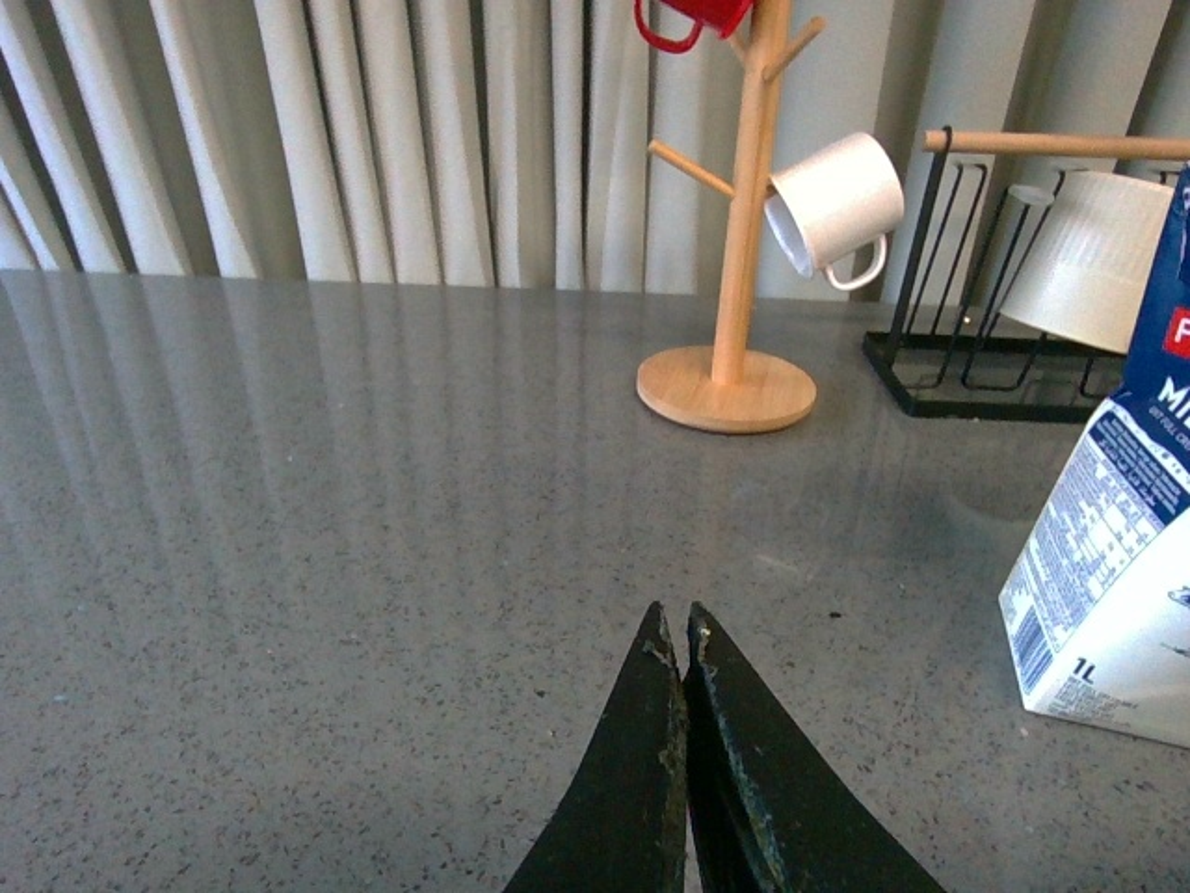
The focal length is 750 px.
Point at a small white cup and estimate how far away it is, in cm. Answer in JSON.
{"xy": [833, 205], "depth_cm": 45.0}
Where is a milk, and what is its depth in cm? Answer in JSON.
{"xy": [1116, 559], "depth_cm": 25.9}
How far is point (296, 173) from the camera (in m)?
0.70
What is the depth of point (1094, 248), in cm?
45.5
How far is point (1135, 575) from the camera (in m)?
0.25
